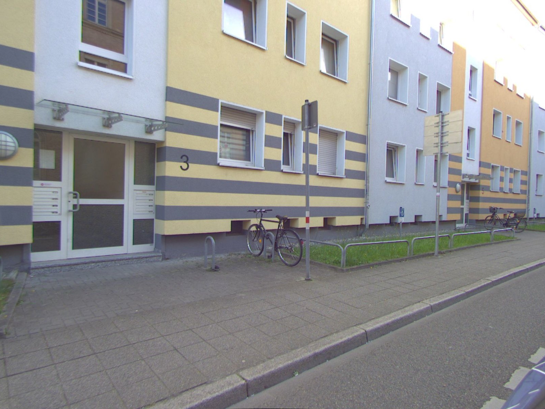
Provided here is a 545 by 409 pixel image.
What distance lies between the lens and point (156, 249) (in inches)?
268

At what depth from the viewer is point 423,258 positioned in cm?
789

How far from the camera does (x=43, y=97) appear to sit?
520 centimetres

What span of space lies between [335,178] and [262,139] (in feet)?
9.59

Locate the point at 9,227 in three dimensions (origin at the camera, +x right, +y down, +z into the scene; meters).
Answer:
(-3.87, 0.33, 4.96)

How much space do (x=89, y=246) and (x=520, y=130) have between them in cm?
2363

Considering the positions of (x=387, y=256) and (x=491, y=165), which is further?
(x=491, y=165)

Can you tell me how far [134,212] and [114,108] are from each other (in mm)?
1887

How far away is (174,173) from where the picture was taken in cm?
662

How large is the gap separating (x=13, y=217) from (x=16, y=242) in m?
0.36

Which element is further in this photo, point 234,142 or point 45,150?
point 234,142

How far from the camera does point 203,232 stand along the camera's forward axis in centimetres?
727

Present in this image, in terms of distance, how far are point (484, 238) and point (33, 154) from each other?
12.8 meters

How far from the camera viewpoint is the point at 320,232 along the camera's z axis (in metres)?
9.76

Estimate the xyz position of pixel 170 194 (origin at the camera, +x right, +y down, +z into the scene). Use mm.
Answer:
(-1989, -192, 6577)

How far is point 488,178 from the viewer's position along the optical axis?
17.0 meters

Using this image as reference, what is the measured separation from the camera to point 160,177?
668 centimetres

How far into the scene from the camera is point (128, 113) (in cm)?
606

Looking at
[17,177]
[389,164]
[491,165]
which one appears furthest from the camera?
[491,165]

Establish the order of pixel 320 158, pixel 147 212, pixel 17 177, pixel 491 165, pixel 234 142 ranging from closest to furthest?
pixel 17 177, pixel 147 212, pixel 234 142, pixel 320 158, pixel 491 165

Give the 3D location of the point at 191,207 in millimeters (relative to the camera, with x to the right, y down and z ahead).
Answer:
(-1649, 64, 6847)

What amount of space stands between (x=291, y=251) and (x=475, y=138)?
13903 millimetres

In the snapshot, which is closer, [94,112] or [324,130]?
[94,112]
